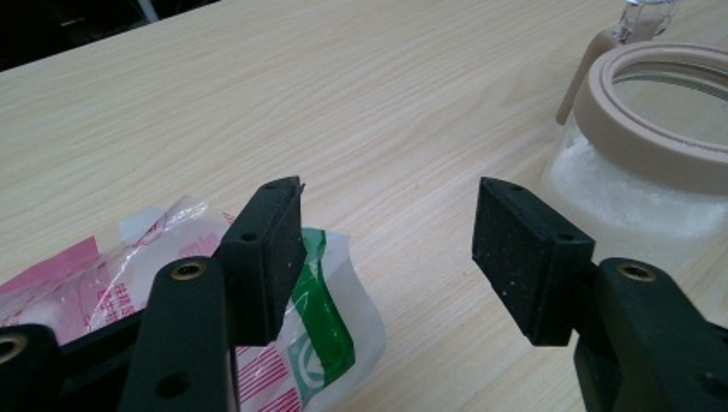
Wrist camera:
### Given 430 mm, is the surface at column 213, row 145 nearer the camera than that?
Yep.

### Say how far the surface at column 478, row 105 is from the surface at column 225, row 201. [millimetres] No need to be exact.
203

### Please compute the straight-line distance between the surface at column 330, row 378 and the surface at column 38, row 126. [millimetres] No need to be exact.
370

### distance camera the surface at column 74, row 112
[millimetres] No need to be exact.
326

